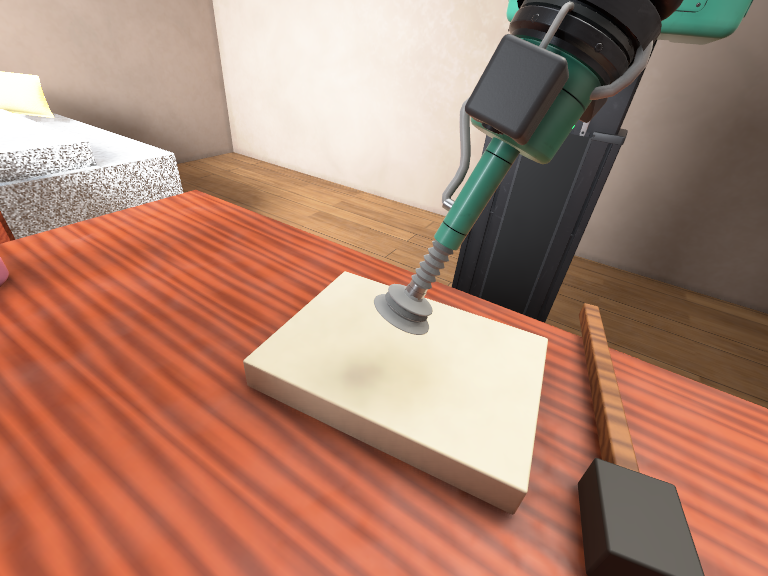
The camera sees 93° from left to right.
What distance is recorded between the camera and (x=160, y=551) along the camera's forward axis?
0.21 metres

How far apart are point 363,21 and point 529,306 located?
2287 mm

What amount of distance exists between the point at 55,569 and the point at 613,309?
6.967 ft

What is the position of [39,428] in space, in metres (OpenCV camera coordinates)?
(-0.244, 0.099, 0.260)

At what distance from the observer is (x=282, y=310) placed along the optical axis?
0.39m

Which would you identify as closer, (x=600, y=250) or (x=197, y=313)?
(x=197, y=313)

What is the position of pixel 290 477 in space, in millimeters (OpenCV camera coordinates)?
(-63, 127, 247)

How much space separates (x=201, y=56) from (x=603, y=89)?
366.0 cm

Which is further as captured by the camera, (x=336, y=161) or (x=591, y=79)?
(x=336, y=161)

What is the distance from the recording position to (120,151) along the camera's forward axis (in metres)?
1.74

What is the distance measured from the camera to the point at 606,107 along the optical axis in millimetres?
719

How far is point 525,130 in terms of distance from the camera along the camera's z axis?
6.59 inches

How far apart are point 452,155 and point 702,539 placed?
8.041 feet

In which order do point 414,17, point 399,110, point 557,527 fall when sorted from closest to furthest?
point 557,527 < point 414,17 < point 399,110

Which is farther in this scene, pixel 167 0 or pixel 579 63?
pixel 167 0

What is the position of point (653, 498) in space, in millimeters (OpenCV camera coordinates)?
(163, 127, 222)

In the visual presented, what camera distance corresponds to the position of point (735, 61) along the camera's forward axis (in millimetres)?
1605

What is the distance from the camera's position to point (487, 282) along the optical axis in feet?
3.35

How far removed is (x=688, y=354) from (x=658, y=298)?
18.02 inches

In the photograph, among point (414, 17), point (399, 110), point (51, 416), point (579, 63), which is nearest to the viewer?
point (579, 63)

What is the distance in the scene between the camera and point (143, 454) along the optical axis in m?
0.25

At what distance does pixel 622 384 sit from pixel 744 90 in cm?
211.5

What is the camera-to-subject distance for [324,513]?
0.754 feet
